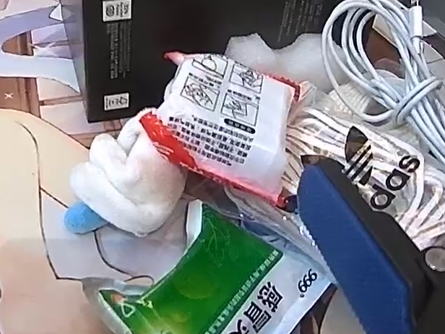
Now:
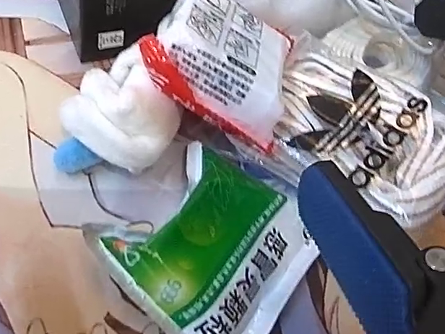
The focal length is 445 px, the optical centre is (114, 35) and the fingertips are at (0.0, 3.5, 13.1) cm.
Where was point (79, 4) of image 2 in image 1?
[85, 69]
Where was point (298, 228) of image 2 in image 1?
[293, 281]
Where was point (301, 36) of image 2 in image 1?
[307, 87]
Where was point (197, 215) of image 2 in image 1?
[192, 270]
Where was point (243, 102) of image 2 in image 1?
[246, 160]
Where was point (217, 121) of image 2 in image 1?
[219, 181]
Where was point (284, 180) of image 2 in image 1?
[281, 236]
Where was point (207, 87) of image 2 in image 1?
[209, 151]
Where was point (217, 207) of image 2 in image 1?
[212, 263]
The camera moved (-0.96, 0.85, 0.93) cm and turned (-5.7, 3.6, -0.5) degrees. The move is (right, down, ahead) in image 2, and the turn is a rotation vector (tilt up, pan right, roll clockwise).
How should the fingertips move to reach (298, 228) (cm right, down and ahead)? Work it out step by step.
In image 1: (293, 281)
Lens distortion: too large to triangulate
Estimated depth: about 13.9 cm
Right of the camera: about 6.6 cm
Down from the camera: about 6.9 cm
From the fingertips = (right, down, depth) - fingertips = (6.6, 6.9, 13.9) - (0.0, 3.5, 13.1) = (6.6, 3.4, 0.8) cm
Between the fingers? no
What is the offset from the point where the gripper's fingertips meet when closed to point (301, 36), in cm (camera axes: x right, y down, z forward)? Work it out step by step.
In image 1: (307, 87)
Lens distortion: large, but it mostly cancels out here
With the camera's turn undone = (307, 87) rotated by (5.7, -3.6, 0.5) degrees = (273, 43)
Shift in x = 273 - 301 = -28 px
Pixels from centre = 273 - 114 = 159 px
Depth = (focal length * move right - pixels from centre * move ahead) / shift = (445 * (-0.96) - 159 * 0.93) / (-28) = (-427.2 - 147.87) / (-28) = -575.07 / (-28) = 20.5 cm
Right of the camera: about 9.2 cm
Down from the camera: about 0.1 cm
From the fingertips = (right, down, depth) - fingertips = (9.2, 0.1, 20.5) - (0.0, 3.5, 13.1) = (9.2, -3.4, 7.4) cm
Between the fingers? no
